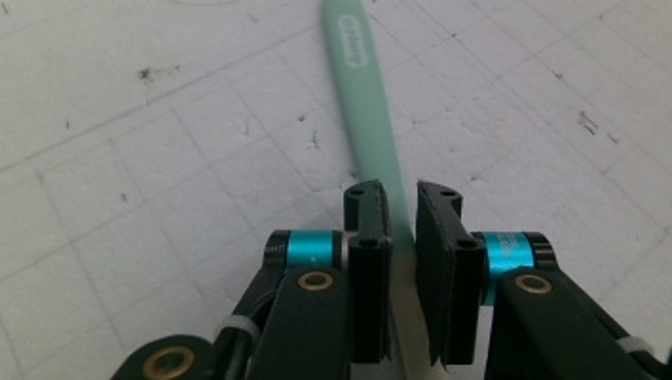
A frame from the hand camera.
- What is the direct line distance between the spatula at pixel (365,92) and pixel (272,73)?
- 3.2cm.
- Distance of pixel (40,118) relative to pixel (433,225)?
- 12.1cm.
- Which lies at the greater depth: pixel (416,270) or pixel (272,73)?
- Pixel (272,73).
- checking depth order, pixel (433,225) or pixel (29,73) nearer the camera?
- Pixel (433,225).
